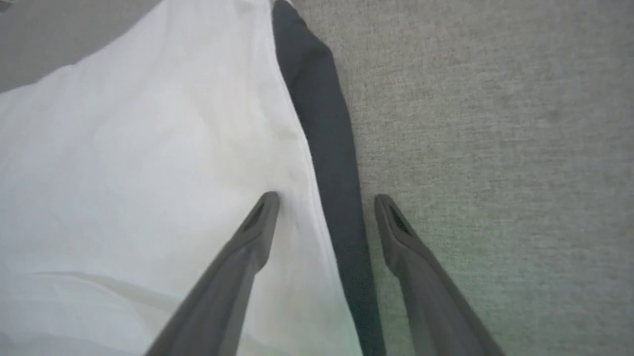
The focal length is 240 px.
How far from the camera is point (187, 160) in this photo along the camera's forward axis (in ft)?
0.445

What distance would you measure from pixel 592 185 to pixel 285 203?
11.3 centimetres

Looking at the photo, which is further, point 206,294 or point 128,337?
point 128,337

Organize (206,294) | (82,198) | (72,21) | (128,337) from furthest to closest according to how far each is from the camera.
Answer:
(72,21) > (82,198) > (128,337) > (206,294)

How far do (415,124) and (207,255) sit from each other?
11.7 centimetres

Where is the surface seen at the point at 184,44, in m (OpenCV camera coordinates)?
(-0.079, -0.080, 0.143)

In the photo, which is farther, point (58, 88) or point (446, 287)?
point (58, 88)

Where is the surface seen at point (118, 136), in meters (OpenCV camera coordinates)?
(-0.125, -0.026, 0.150)

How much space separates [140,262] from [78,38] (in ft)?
0.634

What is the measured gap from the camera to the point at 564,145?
0.083 meters

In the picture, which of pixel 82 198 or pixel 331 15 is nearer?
pixel 331 15

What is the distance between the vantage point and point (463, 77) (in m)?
0.095

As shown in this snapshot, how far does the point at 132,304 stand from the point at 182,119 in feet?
0.351

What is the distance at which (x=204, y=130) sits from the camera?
13.5 cm

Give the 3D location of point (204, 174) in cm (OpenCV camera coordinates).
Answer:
(-6.1, -0.1, 13.3)

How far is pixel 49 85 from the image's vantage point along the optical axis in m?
0.177

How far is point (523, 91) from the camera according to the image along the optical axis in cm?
8.8

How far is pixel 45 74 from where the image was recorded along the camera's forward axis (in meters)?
0.194

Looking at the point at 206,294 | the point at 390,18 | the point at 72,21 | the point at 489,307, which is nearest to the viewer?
the point at 206,294

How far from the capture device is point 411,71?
10.2 cm

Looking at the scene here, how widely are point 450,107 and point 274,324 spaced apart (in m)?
0.119

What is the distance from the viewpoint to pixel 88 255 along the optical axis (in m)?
0.145

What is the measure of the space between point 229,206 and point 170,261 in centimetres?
4.6
